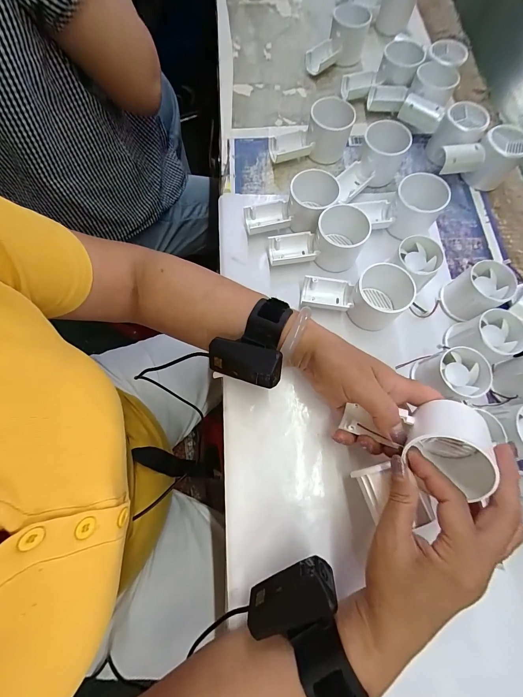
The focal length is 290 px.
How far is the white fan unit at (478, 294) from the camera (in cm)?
34.2
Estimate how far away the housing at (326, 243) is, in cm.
35.7
